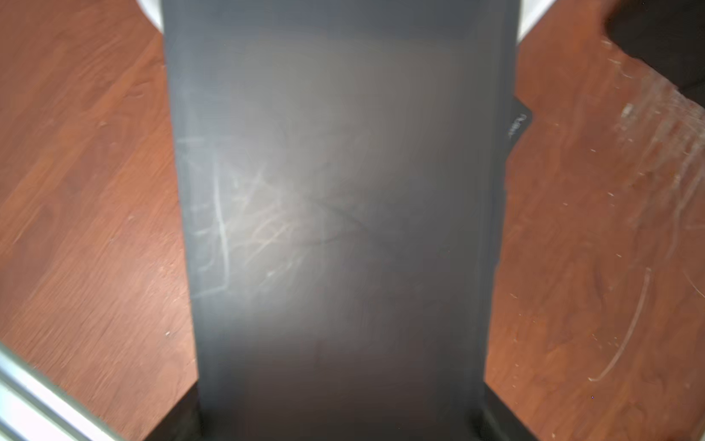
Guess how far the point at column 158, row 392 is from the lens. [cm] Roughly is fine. around 25 centimeters
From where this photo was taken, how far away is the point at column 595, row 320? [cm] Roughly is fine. around 29 centimeters
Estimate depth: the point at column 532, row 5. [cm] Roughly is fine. around 22 centimeters
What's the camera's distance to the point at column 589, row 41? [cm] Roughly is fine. around 29 centimeters
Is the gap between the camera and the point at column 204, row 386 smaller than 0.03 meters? no
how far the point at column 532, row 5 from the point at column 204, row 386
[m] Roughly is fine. around 0.30 meters
